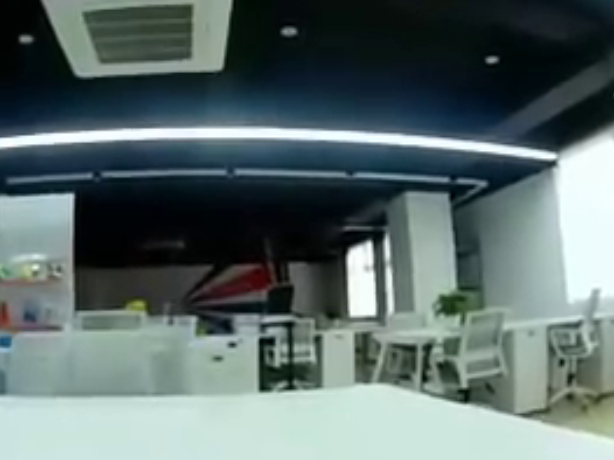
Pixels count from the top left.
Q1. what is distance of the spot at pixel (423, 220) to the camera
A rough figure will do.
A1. 6.2 m

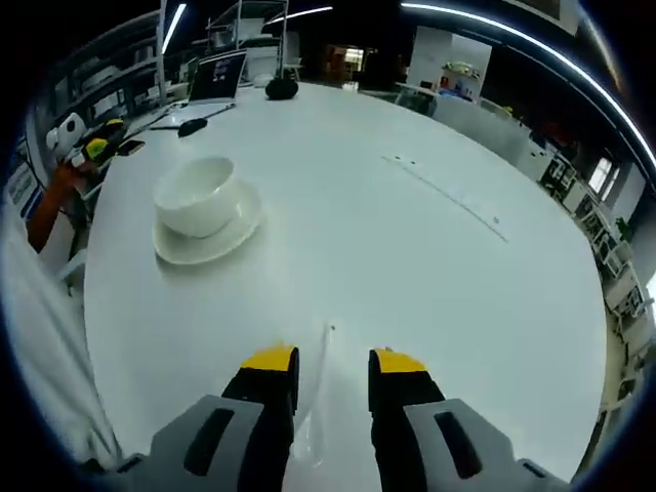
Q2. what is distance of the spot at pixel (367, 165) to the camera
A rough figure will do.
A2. 0.4 m

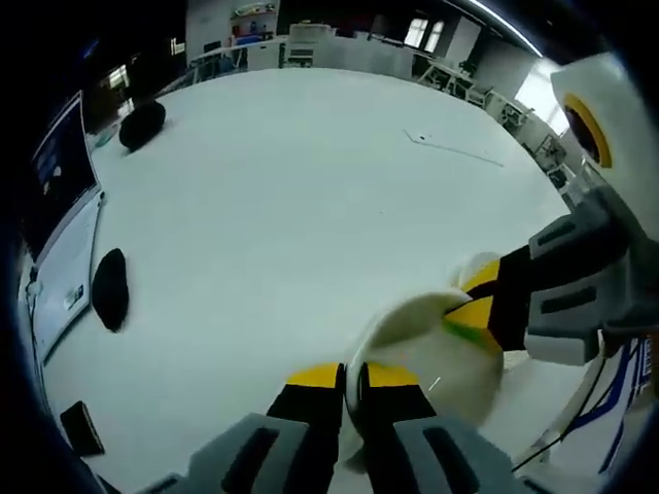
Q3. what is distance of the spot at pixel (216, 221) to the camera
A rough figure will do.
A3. 0.2 m

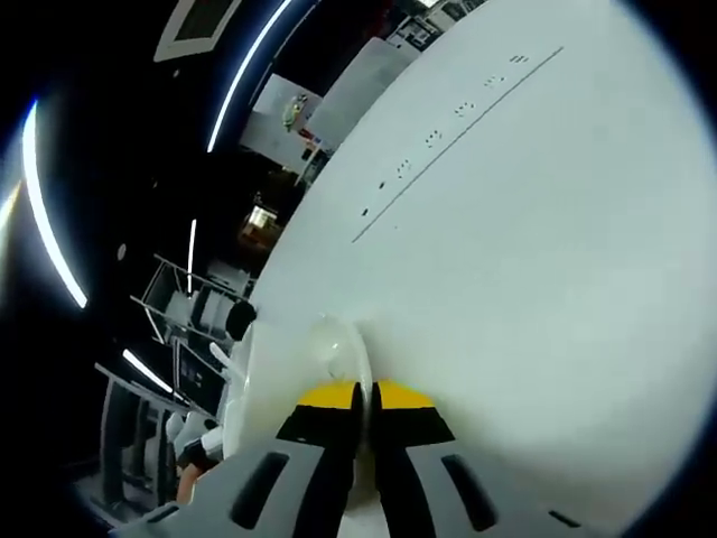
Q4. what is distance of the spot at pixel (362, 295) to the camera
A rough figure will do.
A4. 0.2 m

